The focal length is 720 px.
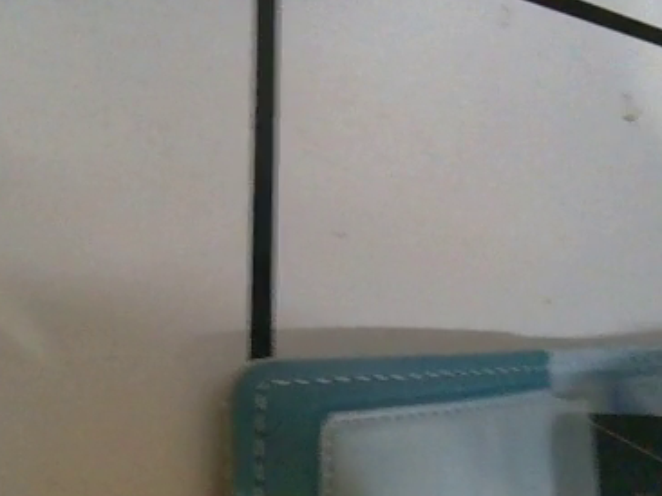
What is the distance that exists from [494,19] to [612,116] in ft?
0.11

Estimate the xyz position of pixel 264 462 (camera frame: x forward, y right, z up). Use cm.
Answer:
(9.6, -0.9, -2.9)

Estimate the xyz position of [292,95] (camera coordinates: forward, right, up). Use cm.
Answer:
(10.6, -0.6, 2.2)

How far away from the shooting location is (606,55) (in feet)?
0.48

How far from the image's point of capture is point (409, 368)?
0.11 meters

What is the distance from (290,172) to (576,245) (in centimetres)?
6.1

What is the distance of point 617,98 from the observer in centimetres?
14.6

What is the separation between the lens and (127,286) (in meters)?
0.09

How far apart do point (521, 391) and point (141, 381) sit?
65 mm

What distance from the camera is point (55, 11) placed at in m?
0.09

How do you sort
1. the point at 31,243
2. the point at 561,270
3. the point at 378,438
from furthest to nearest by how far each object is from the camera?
the point at 561,270, the point at 378,438, the point at 31,243

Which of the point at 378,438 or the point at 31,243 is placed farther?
the point at 378,438

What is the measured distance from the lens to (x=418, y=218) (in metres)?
0.12

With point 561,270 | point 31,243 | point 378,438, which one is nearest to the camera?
point 31,243

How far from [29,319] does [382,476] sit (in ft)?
0.18

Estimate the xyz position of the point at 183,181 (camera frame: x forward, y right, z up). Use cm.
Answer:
(9.5, -2.0, 0.9)

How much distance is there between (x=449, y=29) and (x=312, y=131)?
0.113 feet

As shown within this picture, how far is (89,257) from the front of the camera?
0.09 m

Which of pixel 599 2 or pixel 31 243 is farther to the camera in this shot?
pixel 599 2

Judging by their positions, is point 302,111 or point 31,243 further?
point 302,111

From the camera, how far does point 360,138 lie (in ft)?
0.37

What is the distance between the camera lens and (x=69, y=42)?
89mm
